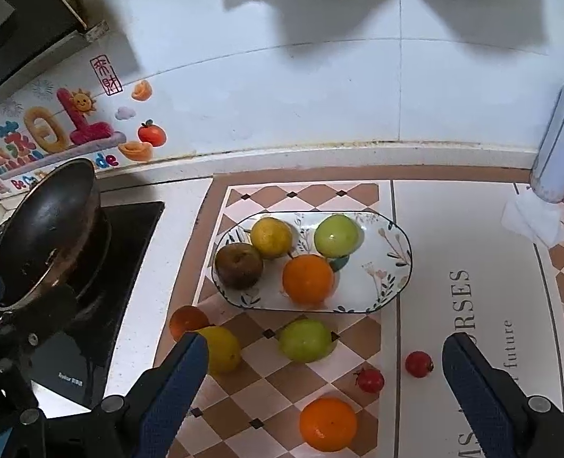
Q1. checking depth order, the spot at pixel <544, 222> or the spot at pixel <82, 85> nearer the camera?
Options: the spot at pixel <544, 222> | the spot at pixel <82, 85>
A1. the spot at pixel <544, 222>

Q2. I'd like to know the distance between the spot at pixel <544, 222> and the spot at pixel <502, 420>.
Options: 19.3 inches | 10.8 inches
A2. 19.3 inches

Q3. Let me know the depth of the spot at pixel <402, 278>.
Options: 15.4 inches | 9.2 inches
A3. 15.4 inches

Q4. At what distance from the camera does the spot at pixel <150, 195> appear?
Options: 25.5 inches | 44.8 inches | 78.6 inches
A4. 25.5 inches

